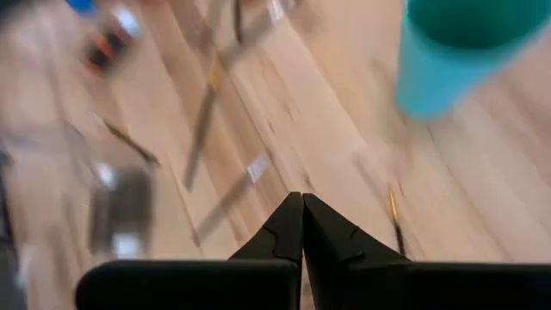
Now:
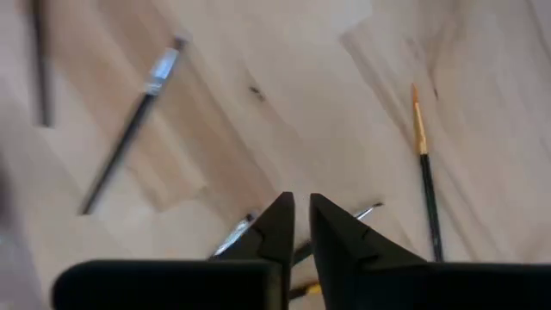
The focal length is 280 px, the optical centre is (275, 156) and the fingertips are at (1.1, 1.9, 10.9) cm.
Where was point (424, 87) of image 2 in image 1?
[395, 186]
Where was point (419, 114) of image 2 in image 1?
[392, 198]
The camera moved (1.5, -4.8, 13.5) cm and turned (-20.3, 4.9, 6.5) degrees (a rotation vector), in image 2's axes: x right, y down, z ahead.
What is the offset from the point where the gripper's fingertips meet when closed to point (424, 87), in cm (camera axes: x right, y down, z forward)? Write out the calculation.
In image 1: (395, 186)
Lens distortion: small
Corrected for the turn = (395, 186) rotated by (20.3, -4.9, -6.5) degrees = (368, 73)
Parallax in x = 368 − 424 = -56 px
Pixels from centre = 368 − 275 = 93 px
Depth = (focal length × move right − pixels from centre × move ahead) / parallax = (280 × 1.5 − 93 × 13.5) / (-56) = (420 − 1255.5) / (-56) = -835.5 / (-56) = 14.9 cm
Right of the camera = (x − centre x) × depth / focal length = (424 − 275) × 14.9 / 280 = 7.9 cm
Down from the camera = (y − centre y) × depth / focal length = (87 − 156) × 14.9 / 280 = -3.7 cm
Offset = (right, down, depth) − fingertips = (7.9, -3.7, 14.9) − (1.1, 1.9, 10.9) = (6.8, -5.6, 4.0) cm
If I closed now, would that point be between the fingertips? no
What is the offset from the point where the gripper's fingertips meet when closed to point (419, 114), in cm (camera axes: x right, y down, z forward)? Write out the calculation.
In image 1: (392, 198)
Lens distortion: small
Corrected for the turn = (392, 198) rotated by (20.3, -4.9, -6.5) degrees = (365, 86)
Parallax in x = 365 − 419 = -54 px
Pixels from centre = 365 − 275 = 90 px
Depth = (focal length × move right − pixels from centre × move ahead) / parallax = (280 × 1.5 − 90 × 13.5) / (-54) = (420 − 1215) / (-54) = -795 / (-54) = 14.7 cm
Right of the camera = (x − centre x) × depth / focal length = (419 − 275) × 14.7 / 280 = 7.6 cm
Down from the camera = (y − centre y) × depth / focal length = (114 − 156) × 14.7 / 280 = -2.2 cm
Offset = (right, down, depth) − fingertips = (7.6, -2.2, 14.7) − (1.1, 1.9, 10.9) = (6.5, -4.1, 3.8) cm
If I closed now, would that point be between the fingertips? no
